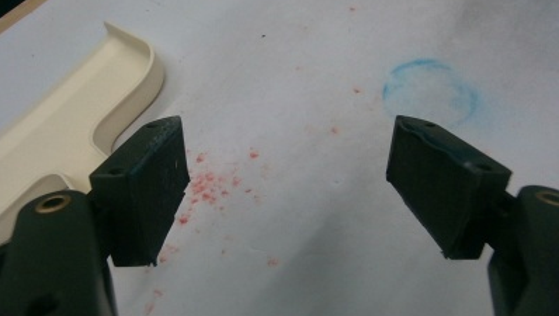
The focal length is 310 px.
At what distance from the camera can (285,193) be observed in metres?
0.153

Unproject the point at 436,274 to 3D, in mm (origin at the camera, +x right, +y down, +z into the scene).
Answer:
(62, 46, 122)

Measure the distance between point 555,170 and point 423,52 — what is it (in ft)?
0.286

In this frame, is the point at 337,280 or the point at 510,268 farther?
the point at 337,280

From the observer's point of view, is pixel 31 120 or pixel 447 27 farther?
pixel 31 120

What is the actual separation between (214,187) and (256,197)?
0.025m

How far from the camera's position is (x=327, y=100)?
0.175m

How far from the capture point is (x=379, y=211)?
13.9cm

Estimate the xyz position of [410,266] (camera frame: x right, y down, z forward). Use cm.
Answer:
(5.4, 4.4, 12.6)

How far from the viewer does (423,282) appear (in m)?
0.122

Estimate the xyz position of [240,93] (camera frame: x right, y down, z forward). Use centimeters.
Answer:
(-2.5, -4.1, 19.3)

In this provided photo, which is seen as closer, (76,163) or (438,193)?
(438,193)

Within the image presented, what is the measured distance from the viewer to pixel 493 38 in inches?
6.70

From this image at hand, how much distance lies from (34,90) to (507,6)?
1.137 ft

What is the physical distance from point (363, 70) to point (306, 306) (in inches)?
5.14

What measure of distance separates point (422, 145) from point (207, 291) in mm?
110

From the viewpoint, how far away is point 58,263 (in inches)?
2.13

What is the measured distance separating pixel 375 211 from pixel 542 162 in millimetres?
74

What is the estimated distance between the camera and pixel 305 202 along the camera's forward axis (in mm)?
149

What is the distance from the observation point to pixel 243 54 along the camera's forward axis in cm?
21.0

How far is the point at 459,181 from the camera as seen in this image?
0.250 feet

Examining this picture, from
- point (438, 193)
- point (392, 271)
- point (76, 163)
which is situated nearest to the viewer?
point (438, 193)

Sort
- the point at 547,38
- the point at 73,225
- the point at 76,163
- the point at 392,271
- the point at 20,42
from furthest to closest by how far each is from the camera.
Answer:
the point at 20,42 > the point at 76,163 > the point at 547,38 > the point at 392,271 > the point at 73,225
